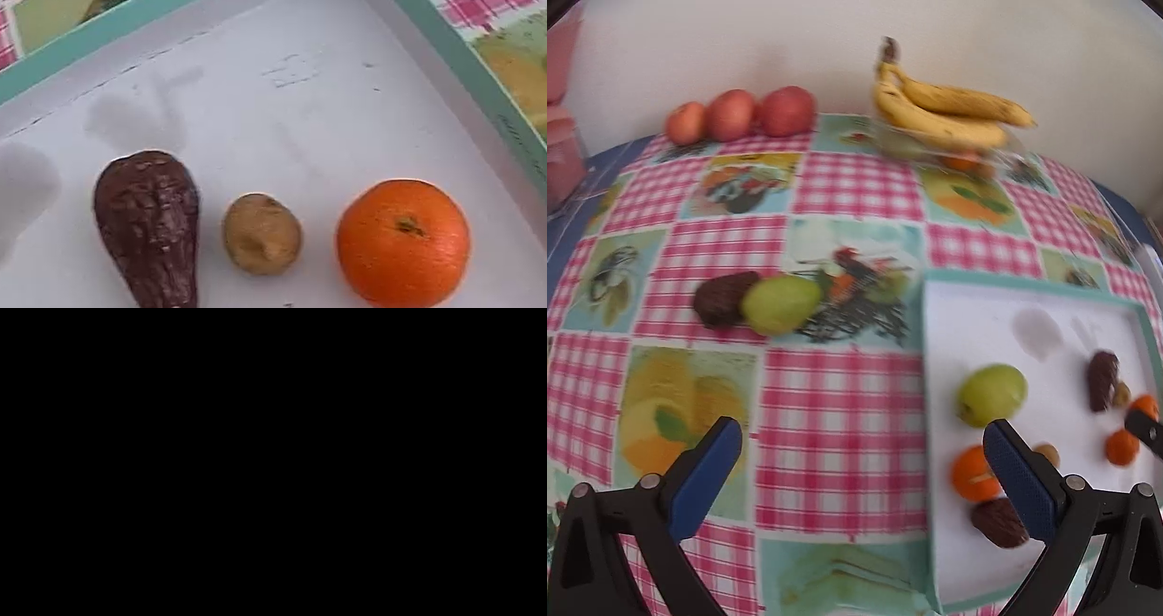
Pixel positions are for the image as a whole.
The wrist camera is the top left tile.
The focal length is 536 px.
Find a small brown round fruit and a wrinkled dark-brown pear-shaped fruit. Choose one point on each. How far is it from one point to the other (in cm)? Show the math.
Small brown round fruit: at (263, 235), depth ≈ 14.9 cm
Wrinkled dark-brown pear-shaped fruit: at (151, 235), depth ≈ 14.8 cm
Difference across the image ≈ 3.1 cm
Depth difference = 14.9 - 14.8 = 0.1 cm
Straight-line distance = √(difference across the image² + depth difference²) = √(3.1² + 0.1²) = 3.1 cm
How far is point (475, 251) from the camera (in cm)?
16.0
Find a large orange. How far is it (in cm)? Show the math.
Position in the image: (402, 244)
Edges: (337, 259), (471, 233)
Size in pixels = √((471 - 337)² + (259 - 233)²) = 136 px
Physical size ≈ 3.7 cm
Distance from the camera = focal length · physical size / size in pixels = 536 · 3.7 / 136 = 14.6 cm
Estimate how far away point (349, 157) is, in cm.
17.6
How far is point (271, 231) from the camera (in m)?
0.150
